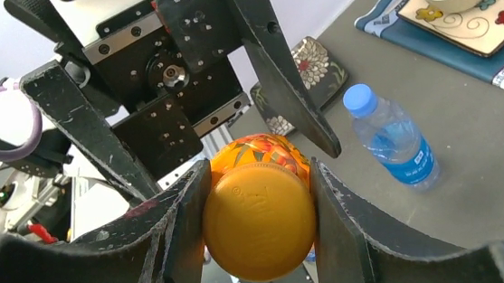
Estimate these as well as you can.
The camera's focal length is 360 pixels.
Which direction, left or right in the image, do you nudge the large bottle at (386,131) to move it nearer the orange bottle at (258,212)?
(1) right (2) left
2
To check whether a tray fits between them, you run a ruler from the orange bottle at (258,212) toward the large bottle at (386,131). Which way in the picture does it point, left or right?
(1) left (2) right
2
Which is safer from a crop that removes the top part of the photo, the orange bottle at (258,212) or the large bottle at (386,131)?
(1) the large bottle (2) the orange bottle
2
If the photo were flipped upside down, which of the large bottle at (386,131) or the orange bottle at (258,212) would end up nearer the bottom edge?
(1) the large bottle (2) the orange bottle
1
